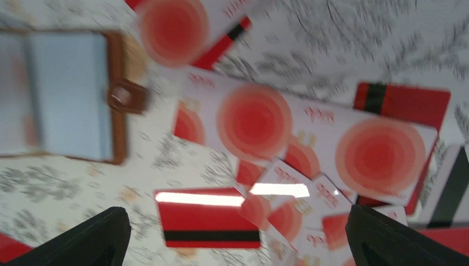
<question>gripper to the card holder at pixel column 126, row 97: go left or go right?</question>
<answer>left</answer>
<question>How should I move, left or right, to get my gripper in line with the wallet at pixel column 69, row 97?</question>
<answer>left</answer>
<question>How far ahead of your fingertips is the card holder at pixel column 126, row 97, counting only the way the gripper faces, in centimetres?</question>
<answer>about 9.6cm</answer>
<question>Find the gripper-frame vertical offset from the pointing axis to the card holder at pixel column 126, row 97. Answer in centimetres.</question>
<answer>up 2.2cm</answer>
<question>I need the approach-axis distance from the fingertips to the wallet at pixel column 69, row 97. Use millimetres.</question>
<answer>about 105mm</answer>
